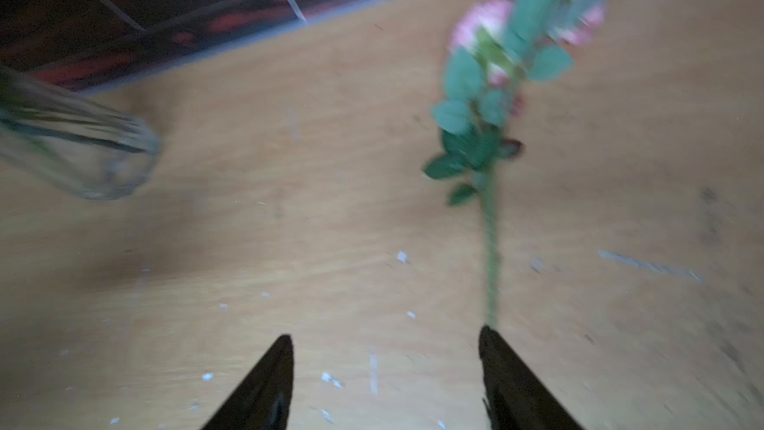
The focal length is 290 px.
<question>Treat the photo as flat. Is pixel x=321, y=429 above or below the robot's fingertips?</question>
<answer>Below.</answer>
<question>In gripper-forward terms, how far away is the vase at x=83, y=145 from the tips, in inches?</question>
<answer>9.3 in.</answer>
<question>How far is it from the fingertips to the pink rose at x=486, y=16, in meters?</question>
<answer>0.277 m.</answer>
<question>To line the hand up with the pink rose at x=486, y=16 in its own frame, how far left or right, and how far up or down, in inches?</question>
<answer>Right: 3.8 in and up: 3.7 in.</answer>
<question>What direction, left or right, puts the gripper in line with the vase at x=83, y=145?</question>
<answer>Left.</answer>
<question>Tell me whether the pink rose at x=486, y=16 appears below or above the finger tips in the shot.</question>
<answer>Above.</answer>
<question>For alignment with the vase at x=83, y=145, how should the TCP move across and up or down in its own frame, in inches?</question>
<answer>Left: 12.9 in and down: 0.8 in.</answer>
